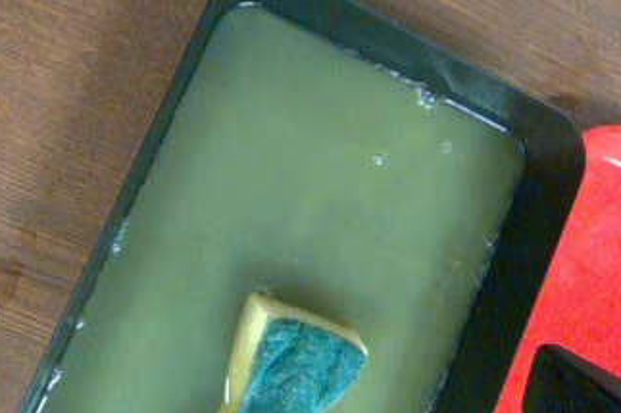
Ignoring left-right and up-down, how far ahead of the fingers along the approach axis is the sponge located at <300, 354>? roughly 13.5 cm
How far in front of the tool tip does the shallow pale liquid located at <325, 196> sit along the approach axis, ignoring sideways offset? roughly 19.7 cm
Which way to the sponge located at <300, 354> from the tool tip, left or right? right
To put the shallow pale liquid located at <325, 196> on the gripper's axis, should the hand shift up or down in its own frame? down
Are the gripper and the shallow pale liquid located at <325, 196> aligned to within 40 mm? no
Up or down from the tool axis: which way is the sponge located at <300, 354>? down
